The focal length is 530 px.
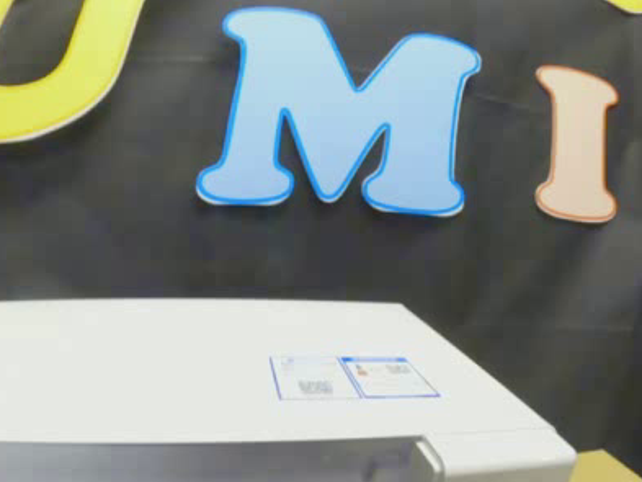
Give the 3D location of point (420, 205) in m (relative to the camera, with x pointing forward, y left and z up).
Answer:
(0.729, -0.137, 0.061)

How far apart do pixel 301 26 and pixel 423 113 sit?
0.222 metres

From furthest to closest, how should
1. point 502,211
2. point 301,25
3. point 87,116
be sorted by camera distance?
point 502,211 > point 301,25 > point 87,116

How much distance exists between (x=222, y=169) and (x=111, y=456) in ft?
1.629

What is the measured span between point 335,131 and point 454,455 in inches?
21.80

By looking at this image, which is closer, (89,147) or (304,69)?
(89,147)

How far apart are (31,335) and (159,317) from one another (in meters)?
0.110

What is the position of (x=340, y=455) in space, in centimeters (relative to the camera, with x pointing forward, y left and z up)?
(22.3, -0.7, -11.2)

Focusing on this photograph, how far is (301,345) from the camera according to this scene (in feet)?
1.190

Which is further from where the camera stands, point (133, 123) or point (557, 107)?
point (557, 107)

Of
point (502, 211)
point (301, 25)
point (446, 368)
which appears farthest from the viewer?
point (502, 211)

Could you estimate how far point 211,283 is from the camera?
2.125 ft

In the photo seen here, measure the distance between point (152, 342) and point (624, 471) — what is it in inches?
28.58

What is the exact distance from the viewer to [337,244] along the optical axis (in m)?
0.696

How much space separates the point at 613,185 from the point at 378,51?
0.475 meters

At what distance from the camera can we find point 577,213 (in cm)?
79.6

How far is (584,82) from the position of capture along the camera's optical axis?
805 millimetres

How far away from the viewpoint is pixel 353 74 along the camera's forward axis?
2.273ft

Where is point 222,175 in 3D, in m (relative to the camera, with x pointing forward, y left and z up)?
(0.650, 0.122, 0.097)

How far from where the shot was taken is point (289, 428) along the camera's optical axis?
0.228 metres

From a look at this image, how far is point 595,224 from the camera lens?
80.5 cm

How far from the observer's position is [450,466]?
0.205 metres
